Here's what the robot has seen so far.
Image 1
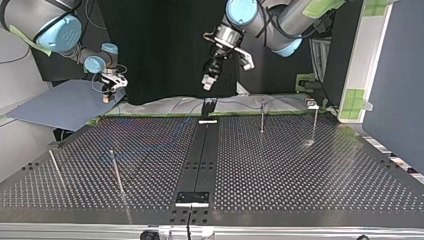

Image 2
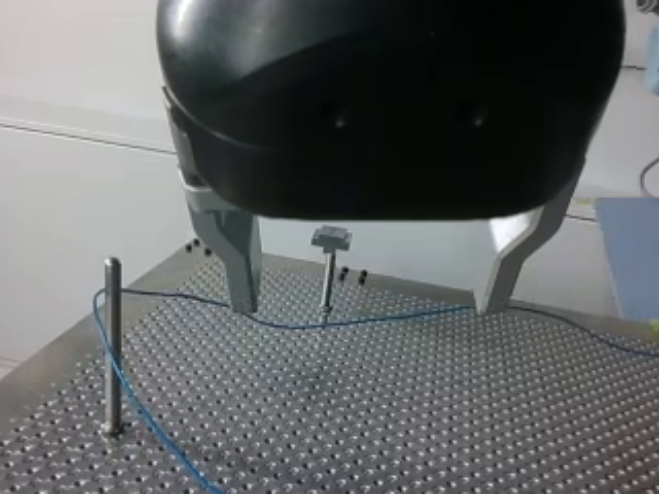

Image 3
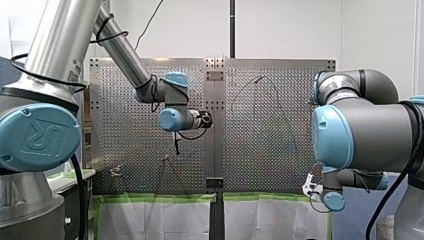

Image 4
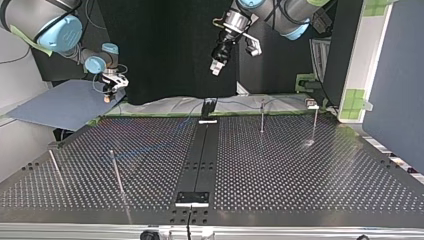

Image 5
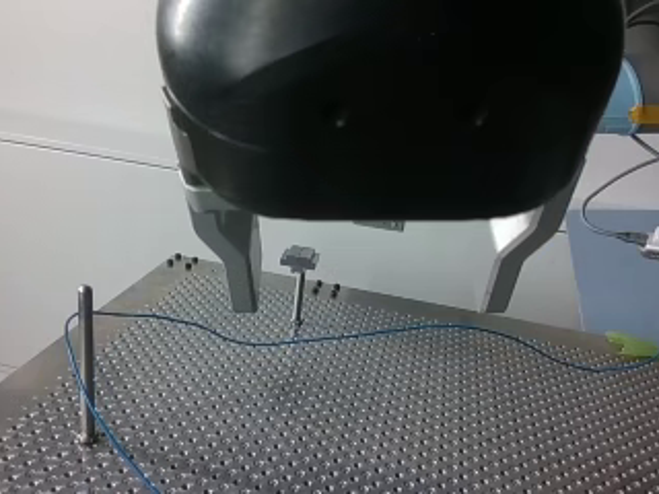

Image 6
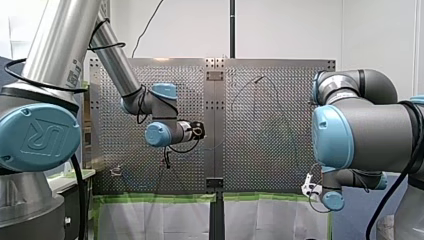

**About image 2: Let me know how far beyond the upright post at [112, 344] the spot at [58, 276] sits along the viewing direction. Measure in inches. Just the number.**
44

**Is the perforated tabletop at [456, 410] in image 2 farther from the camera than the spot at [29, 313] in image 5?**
No.

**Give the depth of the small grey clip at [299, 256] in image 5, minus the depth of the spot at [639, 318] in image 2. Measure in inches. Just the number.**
-8

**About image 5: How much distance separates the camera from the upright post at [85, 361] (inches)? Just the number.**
22

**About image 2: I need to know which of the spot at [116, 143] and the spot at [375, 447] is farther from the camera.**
spot at [116, 143]

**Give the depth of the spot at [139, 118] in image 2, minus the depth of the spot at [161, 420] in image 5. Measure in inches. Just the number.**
42

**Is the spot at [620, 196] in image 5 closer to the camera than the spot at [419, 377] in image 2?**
No.

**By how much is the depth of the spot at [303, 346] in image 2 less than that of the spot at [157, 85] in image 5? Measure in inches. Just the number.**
39

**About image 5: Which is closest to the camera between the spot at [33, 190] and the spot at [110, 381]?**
spot at [110, 381]

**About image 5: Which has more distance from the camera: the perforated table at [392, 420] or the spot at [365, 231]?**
spot at [365, 231]

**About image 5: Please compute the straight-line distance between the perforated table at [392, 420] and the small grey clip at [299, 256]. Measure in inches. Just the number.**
9

